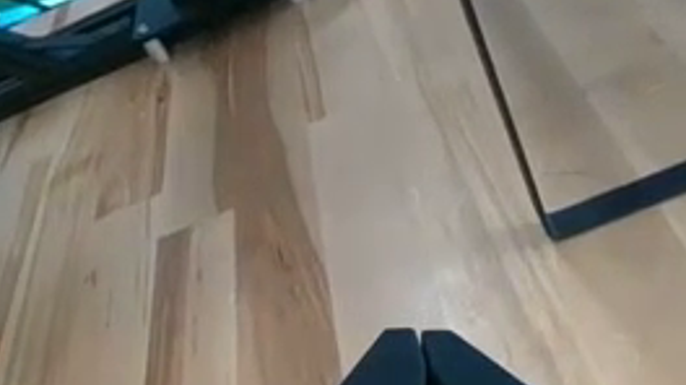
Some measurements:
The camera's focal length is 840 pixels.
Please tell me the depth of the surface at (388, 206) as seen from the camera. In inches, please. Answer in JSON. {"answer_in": 15.0}
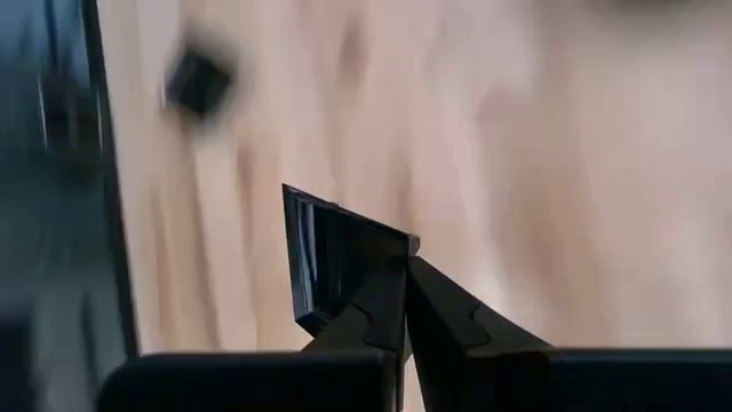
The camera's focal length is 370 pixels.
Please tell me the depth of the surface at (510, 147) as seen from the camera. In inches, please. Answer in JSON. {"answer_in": 8.4}
